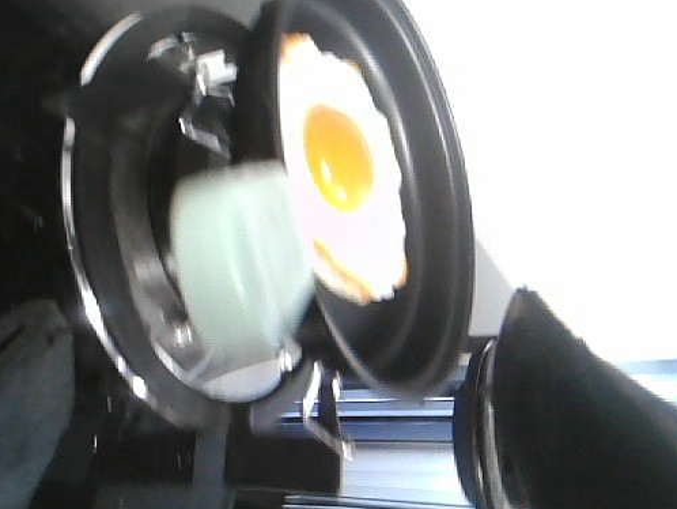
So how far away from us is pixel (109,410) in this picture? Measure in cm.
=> 22.5 centimeters
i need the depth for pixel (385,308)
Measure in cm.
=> 28.4 centimeters
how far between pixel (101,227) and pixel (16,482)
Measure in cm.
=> 14.0 centimeters
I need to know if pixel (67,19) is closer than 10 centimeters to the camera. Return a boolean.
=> False
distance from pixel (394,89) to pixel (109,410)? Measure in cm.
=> 18.1 centimeters
